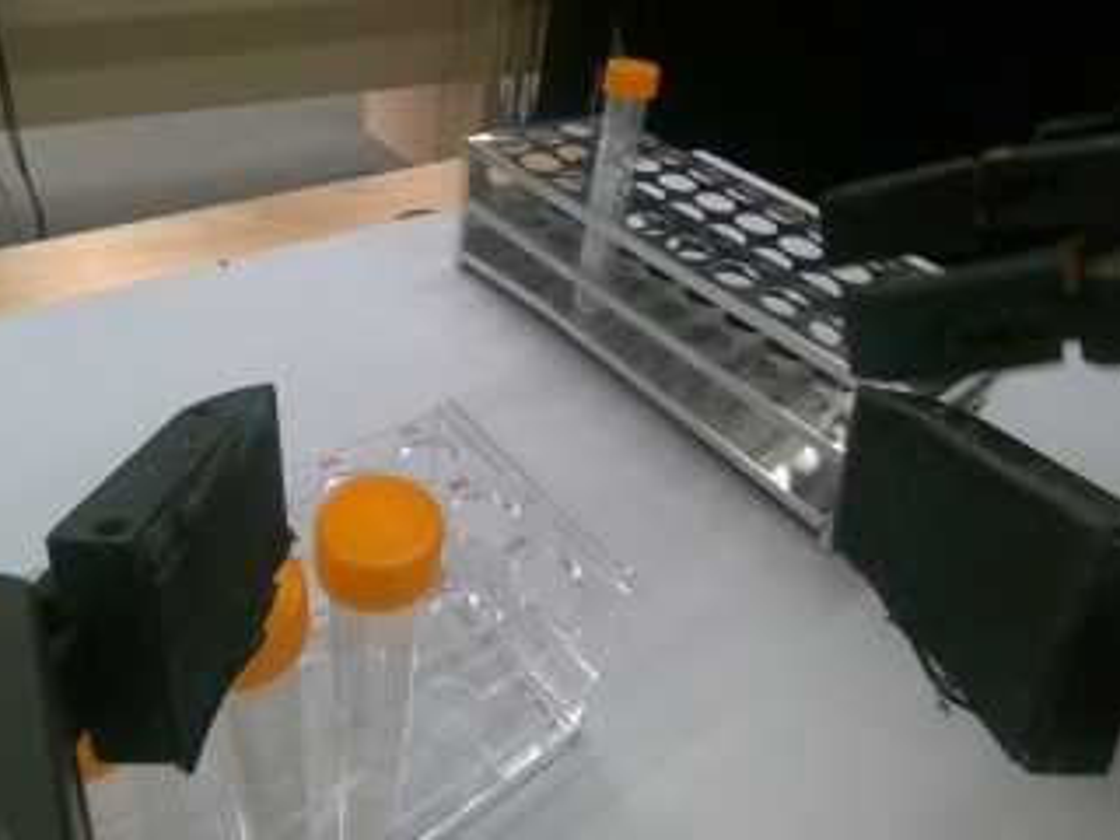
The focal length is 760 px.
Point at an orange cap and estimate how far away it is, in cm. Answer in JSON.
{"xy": [376, 530], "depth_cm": 12.0}
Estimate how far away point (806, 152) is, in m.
1.176
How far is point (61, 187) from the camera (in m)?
1.896
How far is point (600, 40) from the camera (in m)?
1.449
